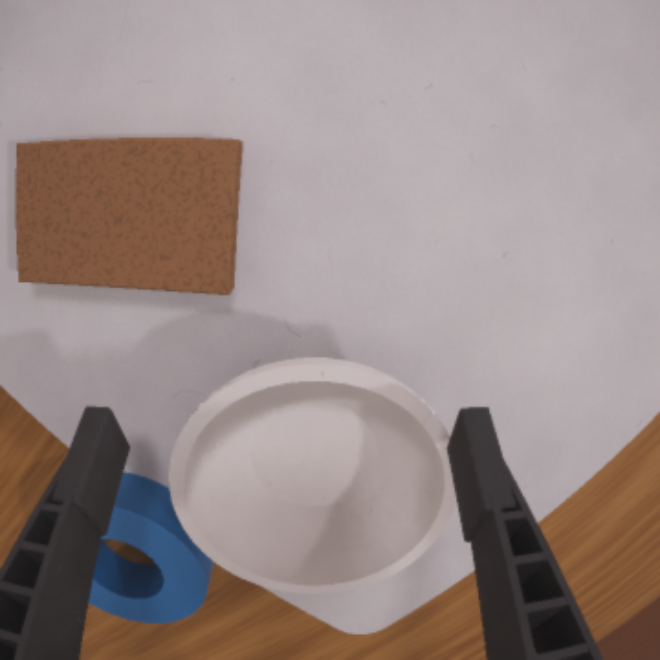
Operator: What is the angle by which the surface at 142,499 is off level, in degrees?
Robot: 90
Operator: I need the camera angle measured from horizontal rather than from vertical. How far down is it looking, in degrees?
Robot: 72
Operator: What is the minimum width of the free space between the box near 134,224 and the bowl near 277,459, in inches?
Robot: 0.8
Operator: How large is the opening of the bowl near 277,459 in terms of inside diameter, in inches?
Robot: 2.9
